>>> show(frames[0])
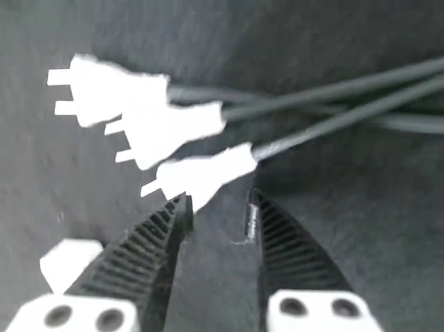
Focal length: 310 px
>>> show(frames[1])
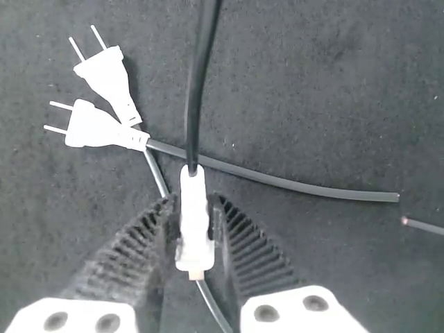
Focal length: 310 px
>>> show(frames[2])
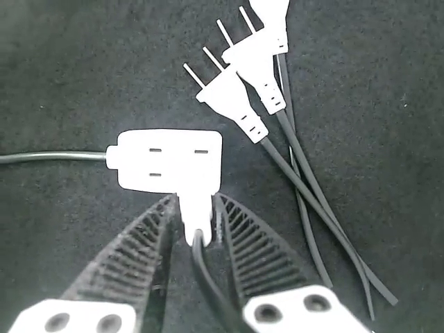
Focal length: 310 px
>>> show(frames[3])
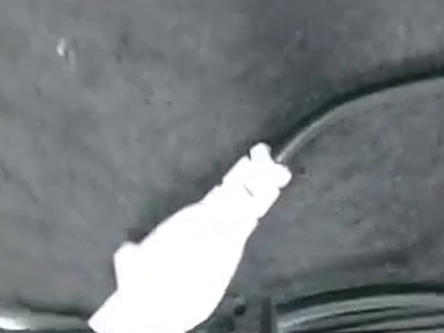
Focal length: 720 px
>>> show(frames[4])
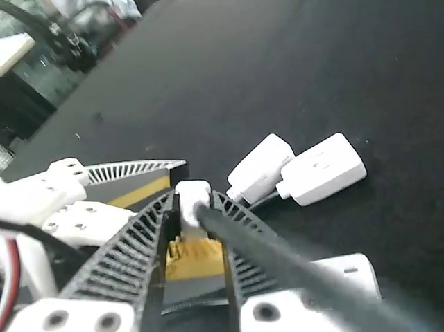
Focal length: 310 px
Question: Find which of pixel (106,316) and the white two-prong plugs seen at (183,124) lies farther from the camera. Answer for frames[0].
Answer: white two-prong plugs seen at (183,124)

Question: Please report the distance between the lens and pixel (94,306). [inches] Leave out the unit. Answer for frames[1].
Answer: 2.9

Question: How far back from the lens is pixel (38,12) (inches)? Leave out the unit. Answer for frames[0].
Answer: 5.5

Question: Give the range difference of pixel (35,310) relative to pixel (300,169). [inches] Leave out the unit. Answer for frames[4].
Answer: -5.6

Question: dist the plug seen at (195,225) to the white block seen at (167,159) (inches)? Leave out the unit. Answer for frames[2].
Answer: 1.2

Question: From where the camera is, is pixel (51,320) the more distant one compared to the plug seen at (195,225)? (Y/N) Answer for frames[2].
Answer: N

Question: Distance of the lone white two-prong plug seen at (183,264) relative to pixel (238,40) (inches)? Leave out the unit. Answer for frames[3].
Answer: 2.0

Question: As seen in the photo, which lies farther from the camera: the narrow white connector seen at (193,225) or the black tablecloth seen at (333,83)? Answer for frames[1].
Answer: black tablecloth

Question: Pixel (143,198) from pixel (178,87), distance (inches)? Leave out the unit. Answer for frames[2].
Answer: 2.4

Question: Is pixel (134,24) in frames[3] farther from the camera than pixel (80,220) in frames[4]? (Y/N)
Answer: N

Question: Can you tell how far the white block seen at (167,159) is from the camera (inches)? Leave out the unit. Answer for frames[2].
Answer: 5.3

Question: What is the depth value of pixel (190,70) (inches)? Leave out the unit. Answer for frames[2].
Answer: 6.3

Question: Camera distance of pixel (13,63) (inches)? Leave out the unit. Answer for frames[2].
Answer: 6.2

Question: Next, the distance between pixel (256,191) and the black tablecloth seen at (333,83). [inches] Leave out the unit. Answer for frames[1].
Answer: 2.7

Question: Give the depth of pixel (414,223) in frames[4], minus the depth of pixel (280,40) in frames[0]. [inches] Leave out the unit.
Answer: 2.9

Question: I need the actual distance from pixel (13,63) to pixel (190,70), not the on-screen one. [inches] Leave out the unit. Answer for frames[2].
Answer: 3.5

